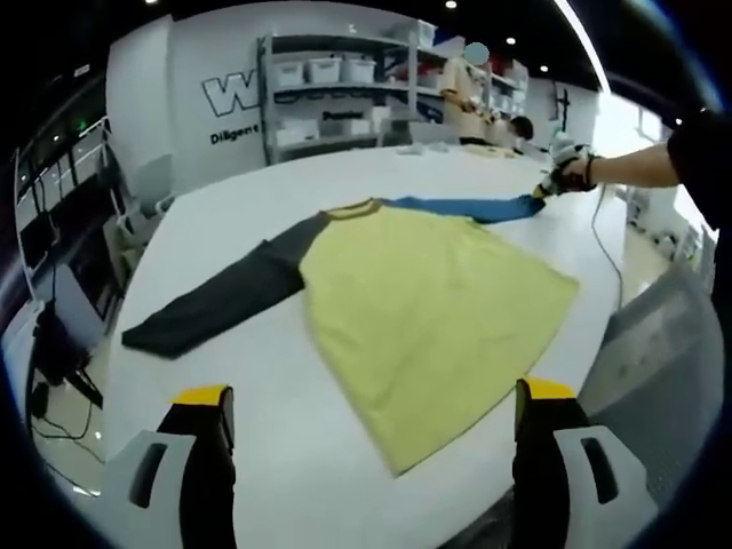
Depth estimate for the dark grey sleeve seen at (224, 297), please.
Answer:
0.283 m
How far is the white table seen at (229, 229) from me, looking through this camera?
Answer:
0.454 m
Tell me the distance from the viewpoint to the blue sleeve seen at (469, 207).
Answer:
0.498 m
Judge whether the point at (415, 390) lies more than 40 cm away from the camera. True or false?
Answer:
false
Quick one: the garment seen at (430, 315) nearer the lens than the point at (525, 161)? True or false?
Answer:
true
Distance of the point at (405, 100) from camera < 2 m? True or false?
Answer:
false
